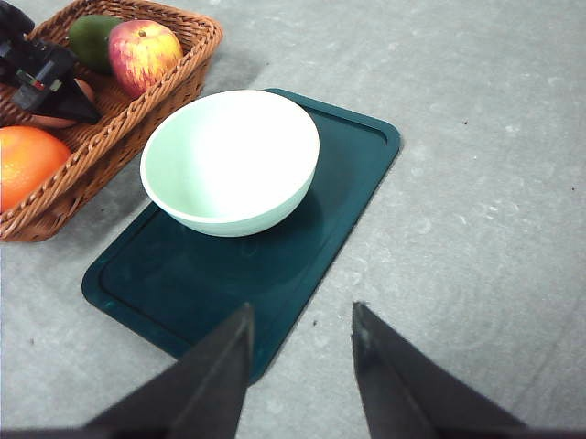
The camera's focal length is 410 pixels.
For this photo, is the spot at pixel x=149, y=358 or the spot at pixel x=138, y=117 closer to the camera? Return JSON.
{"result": "spot at pixel x=149, y=358"}
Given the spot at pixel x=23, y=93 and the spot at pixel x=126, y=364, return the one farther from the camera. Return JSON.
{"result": "spot at pixel x=23, y=93"}
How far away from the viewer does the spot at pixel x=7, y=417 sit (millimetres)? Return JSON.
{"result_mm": 269}
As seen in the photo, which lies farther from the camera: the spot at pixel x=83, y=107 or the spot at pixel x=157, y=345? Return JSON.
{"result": "spot at pixel x=83, y=107"}
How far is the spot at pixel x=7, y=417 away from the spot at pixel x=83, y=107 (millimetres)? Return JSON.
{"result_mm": 265}
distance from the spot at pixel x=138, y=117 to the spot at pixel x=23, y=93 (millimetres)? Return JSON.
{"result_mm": 99}
